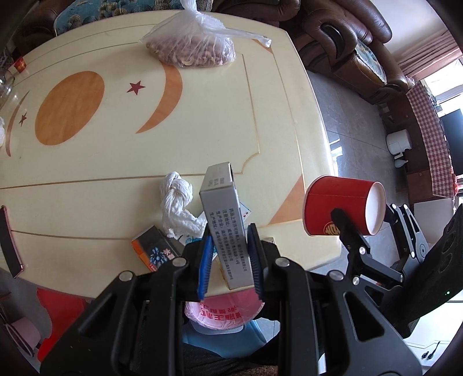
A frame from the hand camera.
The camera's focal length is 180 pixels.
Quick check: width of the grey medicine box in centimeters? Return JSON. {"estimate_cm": 2.1}
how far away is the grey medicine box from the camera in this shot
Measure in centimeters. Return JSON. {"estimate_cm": 10.2}
